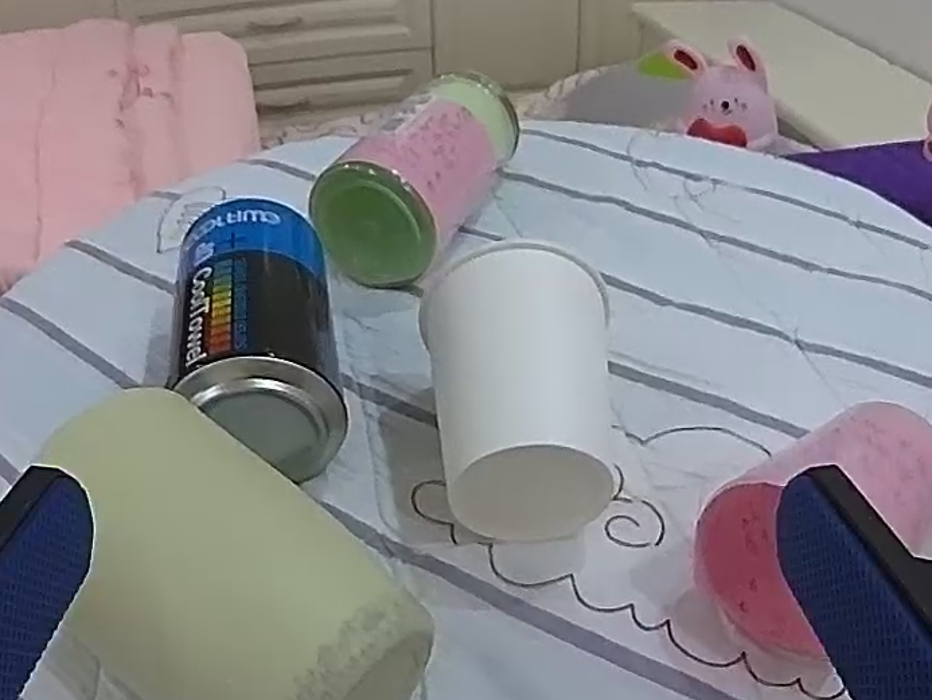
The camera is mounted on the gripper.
> Suppose another picture is butted against this photo's right edge. Is the pink cup at (890, 451) nearer that shared border than the opposite edge?
Yes
> Measuring sideways from the pink cup at (890, 451), which edge of the frame, left or right, could a ruler reach only in the longest distance?
Left
